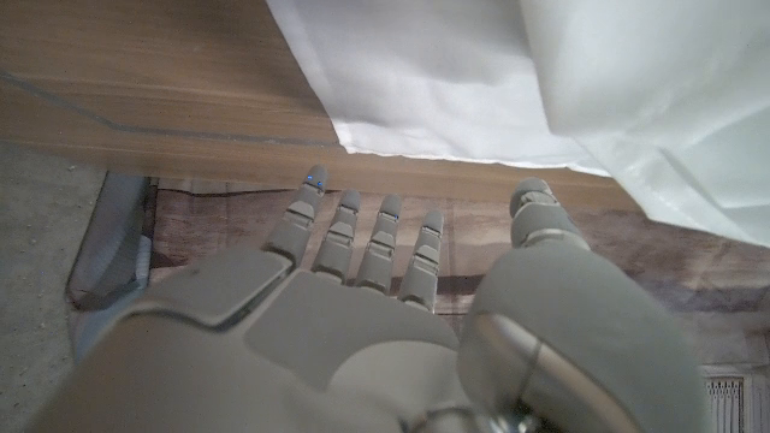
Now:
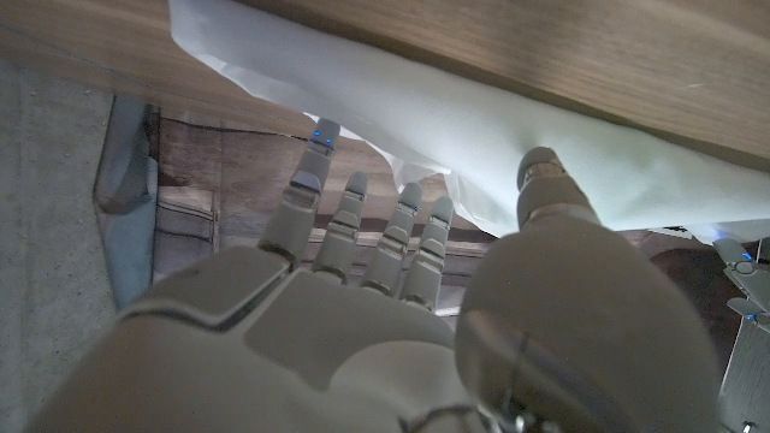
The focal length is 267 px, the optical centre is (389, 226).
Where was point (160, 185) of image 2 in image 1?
[152, 268]
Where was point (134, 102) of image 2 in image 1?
[130, 177]
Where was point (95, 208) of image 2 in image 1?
[66, 306]
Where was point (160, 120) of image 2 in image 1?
[157, 192]
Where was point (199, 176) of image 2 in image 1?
[200, 252]
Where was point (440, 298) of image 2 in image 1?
hidden
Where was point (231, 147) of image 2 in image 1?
[237, 212]
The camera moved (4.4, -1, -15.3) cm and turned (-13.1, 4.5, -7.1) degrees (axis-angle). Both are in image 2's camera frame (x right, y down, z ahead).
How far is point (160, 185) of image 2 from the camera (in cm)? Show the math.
Match in image 1: (152, 268)
Lens distortion: small
Corrected for the turn = (152, 268) rotated by (13.1, -4.5, 7.1) degrees = (111, 174)
Parallax in x = 111 - 160 = -49 px
Pixels from centre = 111 - 389 = -278 px
Depth = (focal length * move right - pixels from centre * move ahead) / parallax = (267 * 4.4 - (-278) * (-15.3)) / (-49) = (1174.8 - 4253.4) / (-49) = -3078.6 / (-49) = 62.8 cm
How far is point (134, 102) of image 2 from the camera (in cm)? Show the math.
Match in image 1: (130, 177)
Lens distortion: small, but non-square pixels can throw off triangulation
Estimated depth: about 59.2 cm
